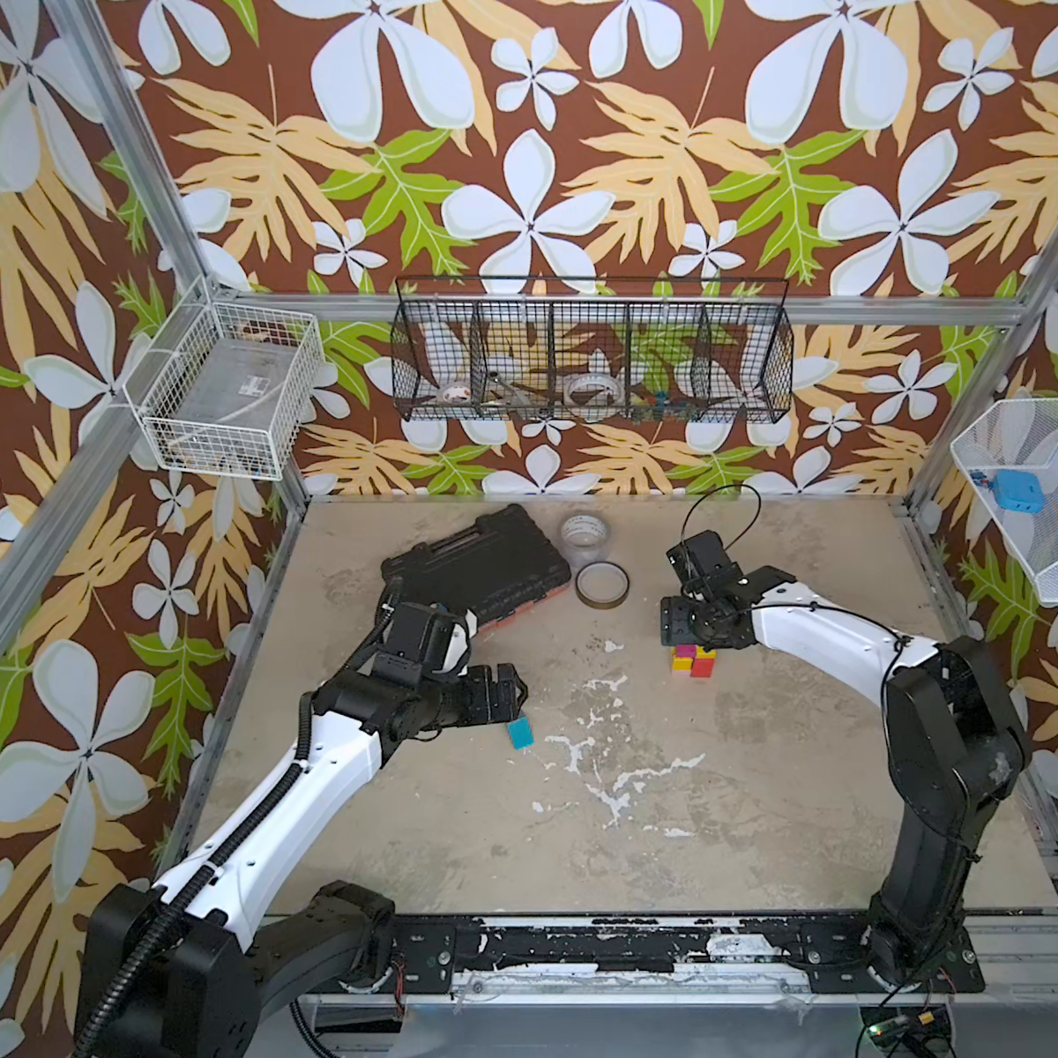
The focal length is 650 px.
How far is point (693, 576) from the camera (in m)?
0.770
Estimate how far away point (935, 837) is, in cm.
54.5
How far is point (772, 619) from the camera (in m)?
0.647
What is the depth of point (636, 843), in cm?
84.4
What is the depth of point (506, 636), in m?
1.036
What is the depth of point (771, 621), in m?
0.649
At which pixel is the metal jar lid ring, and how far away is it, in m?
(597, 579), 1.105 m
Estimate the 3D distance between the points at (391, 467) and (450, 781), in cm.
60.8
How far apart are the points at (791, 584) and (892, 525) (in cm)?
65.1
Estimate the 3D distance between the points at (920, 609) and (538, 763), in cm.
68.3
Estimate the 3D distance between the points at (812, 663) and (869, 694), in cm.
7.2
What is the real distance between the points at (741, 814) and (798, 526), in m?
0.553
